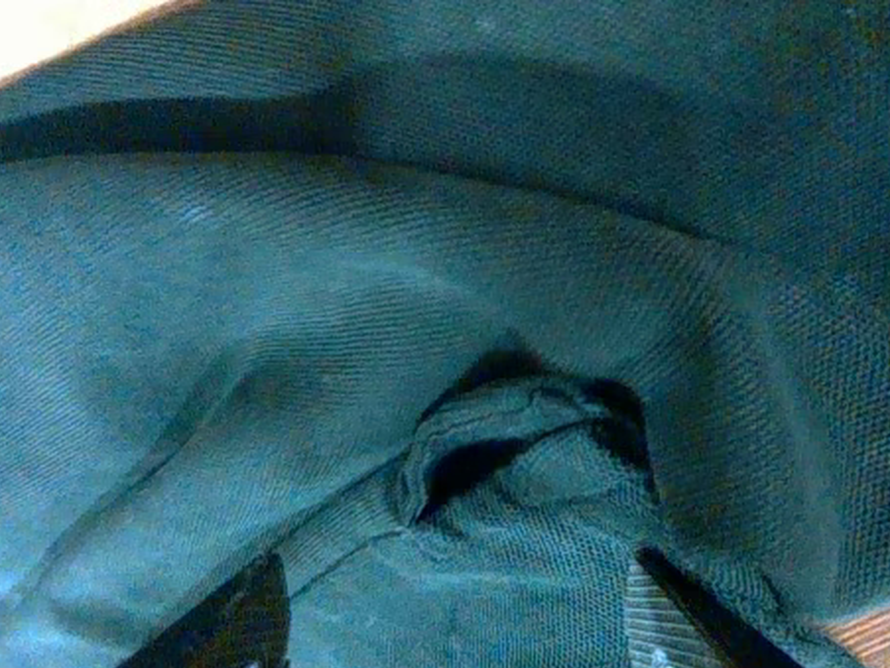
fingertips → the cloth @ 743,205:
6.7cm
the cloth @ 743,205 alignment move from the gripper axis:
3.8cm to the right; 5.3cm up
